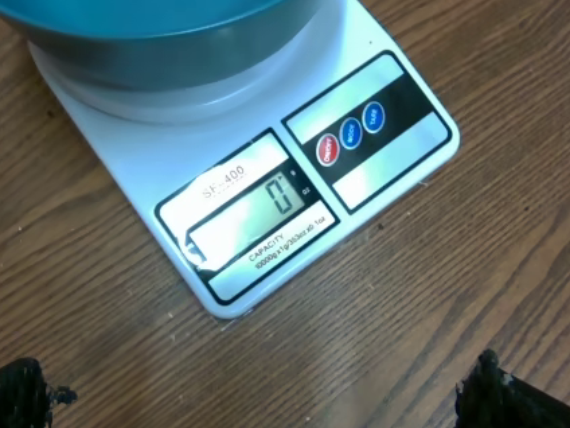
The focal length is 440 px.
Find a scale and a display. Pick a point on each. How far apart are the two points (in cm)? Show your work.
Scale: pixel (258, 160), depth ~ 20.5 cm
Display: pixel (270, 202), depth ~ 20.3 cm
Gap across the image ~ 2.0 cm
Depth gap = 20.5 - 20.3 = 0.2 cm
Straight-line distance = sqrt(gap across the image**2 + depth gap**2) = sqrt(2.0**2 + 0.2**2) = 2.0 cm
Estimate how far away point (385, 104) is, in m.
0.214
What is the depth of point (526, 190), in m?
0.226
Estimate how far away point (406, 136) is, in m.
0.213
